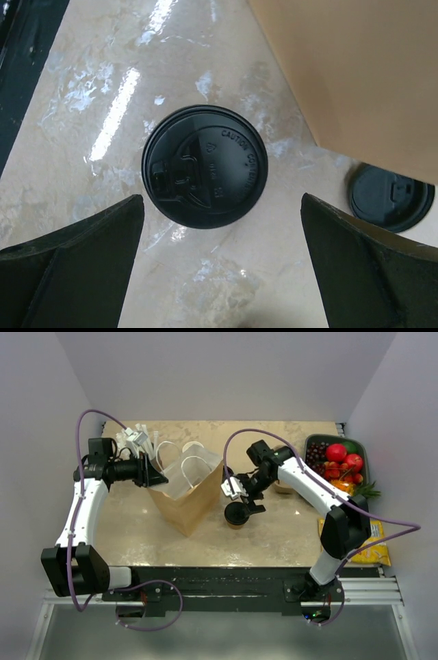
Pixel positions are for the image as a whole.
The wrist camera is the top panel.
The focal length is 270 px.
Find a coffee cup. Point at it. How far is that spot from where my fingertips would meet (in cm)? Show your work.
Where the fingertips would meet: at (222, 200), depth ≈ 14.9 cm
Coffee cup: at (203, 167), depth ≈ 18.5 cm
Forward = object depth - fingertip depth = 18.5 - 14.9 = 3.6 cm
Right of the fingertips ≈ -1.3 cm
Down from the fingertips ≈ -1.9 cm
Straight-line distance = √(forward² + right² + down²) = √(3.6² + (-1.3)² + (-1.9)²) = 4.3 cm
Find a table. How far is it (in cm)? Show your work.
Location: (89, 89)
Edges: (6, 164), (356, 164)
Apparent size = 356 - 6 = 350 px
True size ≈ 36.5 cm
Depth = focal length · true size / apparent size = 270 · 36.5 / 350 = 28.2 cm
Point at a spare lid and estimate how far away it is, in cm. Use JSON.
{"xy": [390, 198], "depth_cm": 30.6}
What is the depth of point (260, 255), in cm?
30.8
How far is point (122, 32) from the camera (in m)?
0.251
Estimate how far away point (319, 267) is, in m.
0.120
